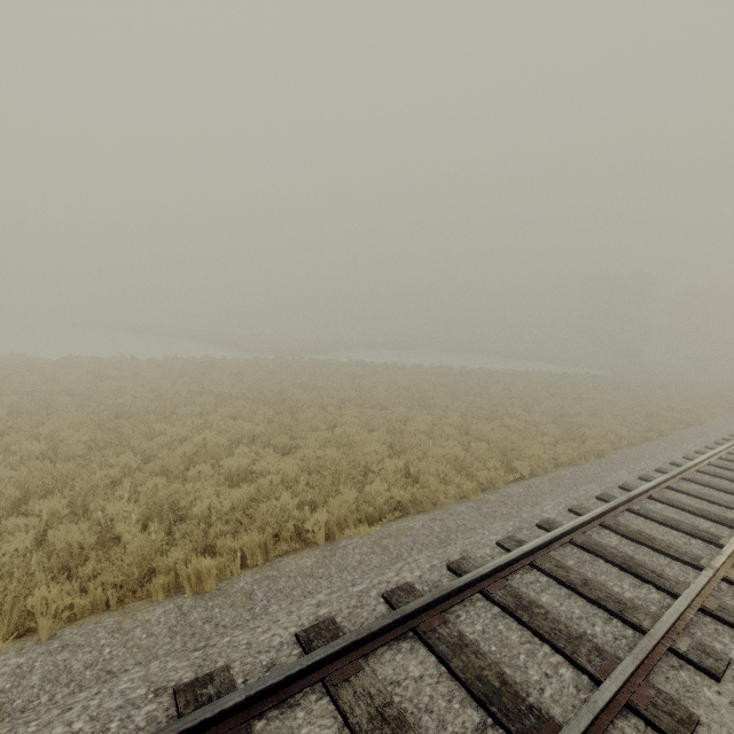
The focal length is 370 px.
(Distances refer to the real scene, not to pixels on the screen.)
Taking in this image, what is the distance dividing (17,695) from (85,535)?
2.64 m

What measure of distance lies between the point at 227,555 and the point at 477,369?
30139 mm

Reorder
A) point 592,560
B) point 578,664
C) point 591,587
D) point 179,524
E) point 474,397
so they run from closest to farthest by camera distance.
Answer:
point 578,664 < point 591,587 < point 592,560 < point 179,524 < point 474,397

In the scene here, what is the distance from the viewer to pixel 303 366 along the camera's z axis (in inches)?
1023

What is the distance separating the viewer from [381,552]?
5.38m

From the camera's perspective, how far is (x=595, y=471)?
931 cm

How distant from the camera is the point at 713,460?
10531mm

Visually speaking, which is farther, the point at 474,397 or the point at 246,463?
the point at 474,397

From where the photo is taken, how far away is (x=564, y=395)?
21.9m

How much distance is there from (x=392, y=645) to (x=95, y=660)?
280 cm

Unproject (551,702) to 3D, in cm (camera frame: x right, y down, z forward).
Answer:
(161, 293, 321)

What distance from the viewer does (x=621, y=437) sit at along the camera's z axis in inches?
548

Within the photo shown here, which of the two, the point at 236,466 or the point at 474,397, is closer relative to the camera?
the point at 236,466

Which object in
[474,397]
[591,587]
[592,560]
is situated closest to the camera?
[591,587]

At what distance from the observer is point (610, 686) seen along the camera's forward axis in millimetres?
3141

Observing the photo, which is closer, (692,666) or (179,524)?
(692,666)

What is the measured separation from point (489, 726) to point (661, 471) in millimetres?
8837

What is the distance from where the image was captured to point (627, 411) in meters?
17.8

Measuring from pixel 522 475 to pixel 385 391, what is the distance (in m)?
9.70

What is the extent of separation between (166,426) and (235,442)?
2.17 metres
